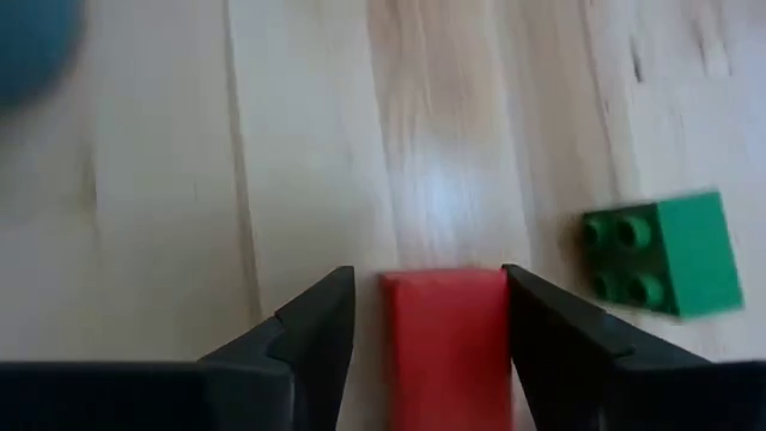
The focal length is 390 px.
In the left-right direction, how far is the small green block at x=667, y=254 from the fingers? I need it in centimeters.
Right 6.0 centimeters

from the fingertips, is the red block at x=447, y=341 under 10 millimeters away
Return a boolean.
False

